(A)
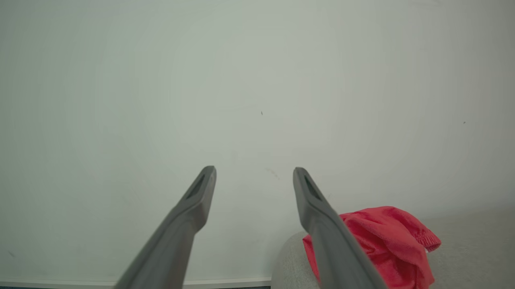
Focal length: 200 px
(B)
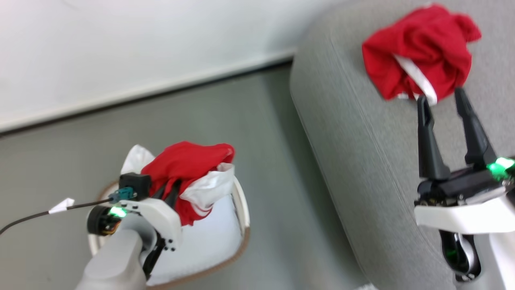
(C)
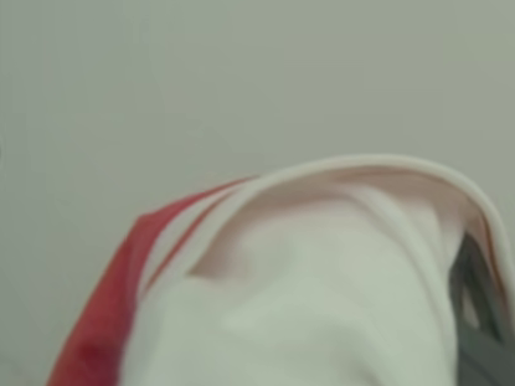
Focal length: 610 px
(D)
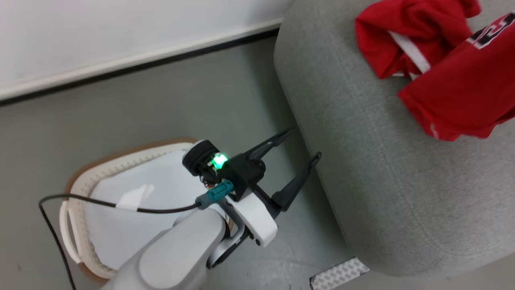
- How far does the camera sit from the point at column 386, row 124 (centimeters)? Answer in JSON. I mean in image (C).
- {"result_cm": 47.6}
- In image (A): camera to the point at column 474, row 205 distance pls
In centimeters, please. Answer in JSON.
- {"result_cm": 56.4}
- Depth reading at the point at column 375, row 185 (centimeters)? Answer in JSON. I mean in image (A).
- {"result_cm": 55.2}
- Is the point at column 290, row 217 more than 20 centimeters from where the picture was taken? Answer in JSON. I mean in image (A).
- {"result": true}
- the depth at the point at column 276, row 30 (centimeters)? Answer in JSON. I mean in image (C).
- {"result_cm": 46.7}
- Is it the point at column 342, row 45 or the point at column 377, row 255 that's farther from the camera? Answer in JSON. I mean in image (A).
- {"result": "point at column 342, row 45"}
